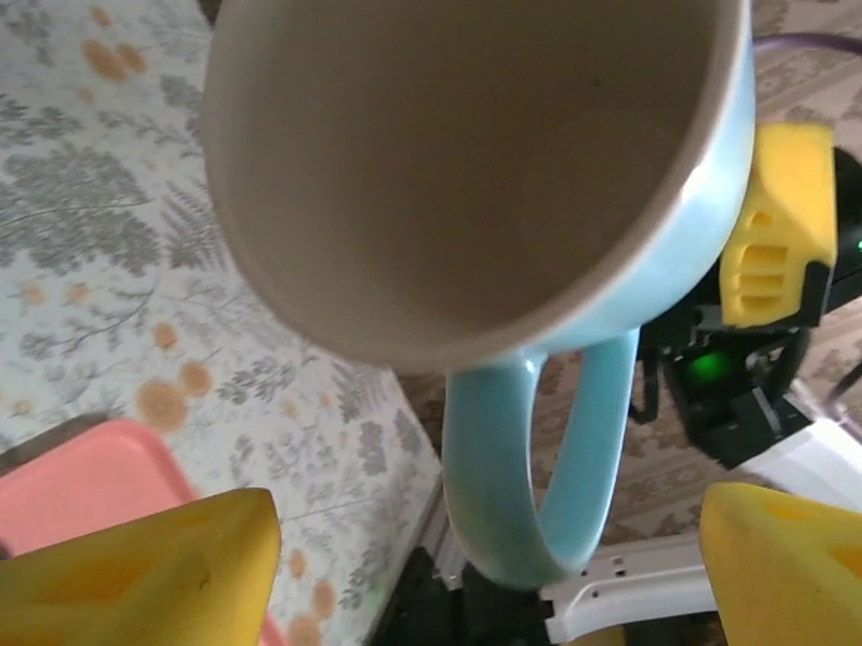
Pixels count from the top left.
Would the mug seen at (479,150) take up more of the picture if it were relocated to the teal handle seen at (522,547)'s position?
yes
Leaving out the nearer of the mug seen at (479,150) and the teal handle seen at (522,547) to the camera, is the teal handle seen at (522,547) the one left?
no
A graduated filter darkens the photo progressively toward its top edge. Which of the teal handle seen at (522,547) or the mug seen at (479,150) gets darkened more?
the mug
